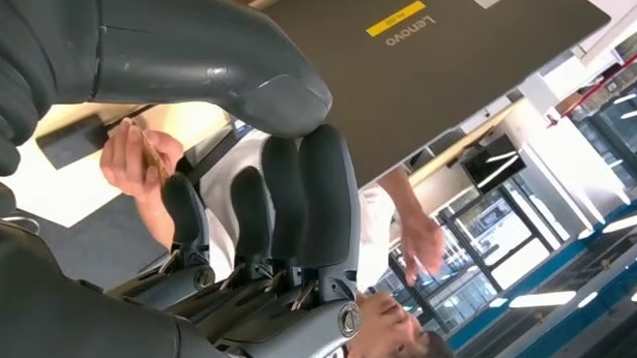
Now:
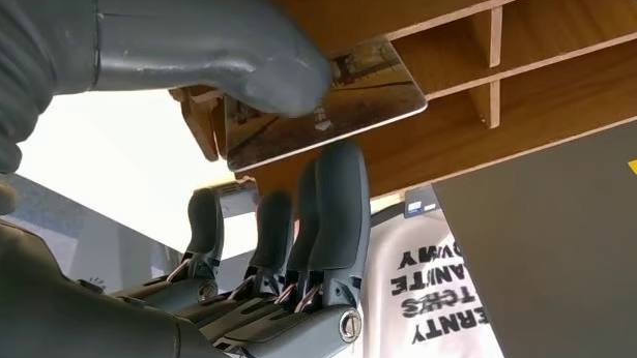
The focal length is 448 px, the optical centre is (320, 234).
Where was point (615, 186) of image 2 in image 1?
[362, 47]
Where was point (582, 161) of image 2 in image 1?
[338, 36]
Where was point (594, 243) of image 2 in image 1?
[356, 87]
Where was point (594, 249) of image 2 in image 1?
[357, 91]
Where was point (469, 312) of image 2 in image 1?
hidden
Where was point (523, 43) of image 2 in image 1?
out of view
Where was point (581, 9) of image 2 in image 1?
out of view
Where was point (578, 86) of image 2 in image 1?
out of view
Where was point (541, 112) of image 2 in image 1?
out of view
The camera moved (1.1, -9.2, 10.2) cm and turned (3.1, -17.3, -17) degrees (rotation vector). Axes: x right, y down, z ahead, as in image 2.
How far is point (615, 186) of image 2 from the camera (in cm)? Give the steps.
Match in image 1: (362, 47)
Lens distortion: small
Without the rotation = (362, 47) rotated by (-3.1, 17.3, 17) degrees = (558, 101)
Shift in y = 101 - 186 = -85 px
Pixels from centre = 101 - 234 = -133 px
Depth = (focal length * move down - pixels from centre * move ahead) / shift = (448 * (-9.2) - (-133) * 10.2) / (-85) = (-4121.6 - (-1356.6)) / (-85) = -2765 / (-85) = 32.5 cm
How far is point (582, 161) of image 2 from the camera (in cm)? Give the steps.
Match in image 1: (338, 36)
Lens distortion: small
Without the rotation = (338, 36) rotated by (-3.1, 17.3, 17) degrees = (534, 85)
Shift in y = 85 - 161 = -76 px
Pixels from centre = 85 - 234 = -149 px
Depth = (focal length * move down - pixels from centre * move ahead) / shift = (448 * (-9.2) - (-149) * 10.2) / (-76) = (-4121.6 - (-1519.8)) / (-76) = -2601.8 / (-76) = 34.2 cm
